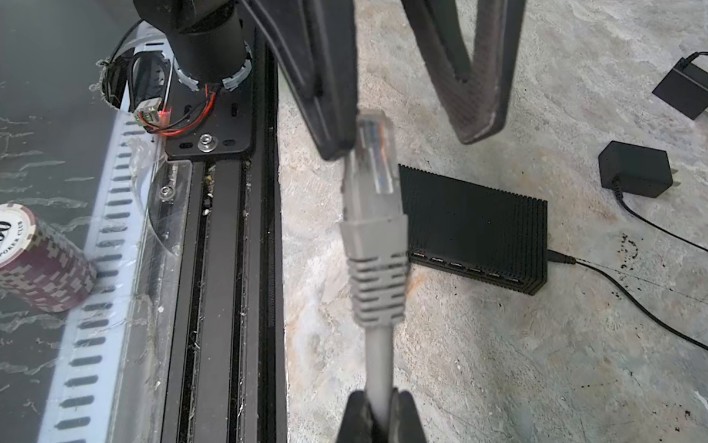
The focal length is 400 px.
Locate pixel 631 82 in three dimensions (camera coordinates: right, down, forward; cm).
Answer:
(30.6, -14.3, 40.6)

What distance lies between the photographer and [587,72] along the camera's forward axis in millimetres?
410

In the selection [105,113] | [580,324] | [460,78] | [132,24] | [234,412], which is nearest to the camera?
[460,78]

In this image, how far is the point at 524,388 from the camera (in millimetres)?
276

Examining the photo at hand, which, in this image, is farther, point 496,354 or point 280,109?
point 280,109

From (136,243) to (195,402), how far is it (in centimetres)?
11.8

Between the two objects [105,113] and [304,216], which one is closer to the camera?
[304,216]

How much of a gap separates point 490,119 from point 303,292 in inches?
9.23

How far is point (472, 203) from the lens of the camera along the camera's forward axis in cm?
30.9

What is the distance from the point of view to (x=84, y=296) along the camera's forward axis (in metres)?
0.29

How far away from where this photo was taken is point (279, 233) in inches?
12.91

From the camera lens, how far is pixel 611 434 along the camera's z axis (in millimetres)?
265

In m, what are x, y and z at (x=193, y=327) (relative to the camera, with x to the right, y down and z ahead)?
(-0.111, 0.068, 0.293)

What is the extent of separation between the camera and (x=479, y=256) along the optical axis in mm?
290

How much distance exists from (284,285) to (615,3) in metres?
0.52

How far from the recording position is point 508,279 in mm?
290

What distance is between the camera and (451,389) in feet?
0.91

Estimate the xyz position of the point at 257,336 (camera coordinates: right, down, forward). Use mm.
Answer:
(-65, 73, 287)

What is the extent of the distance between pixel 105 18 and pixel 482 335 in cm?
46.7

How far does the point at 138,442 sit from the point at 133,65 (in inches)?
12.02

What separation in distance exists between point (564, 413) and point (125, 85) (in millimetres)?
443

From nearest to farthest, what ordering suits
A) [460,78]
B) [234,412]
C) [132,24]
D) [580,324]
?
[460,78] → [234,412] → [580,324] → [132,24]

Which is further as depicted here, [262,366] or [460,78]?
[262,366]
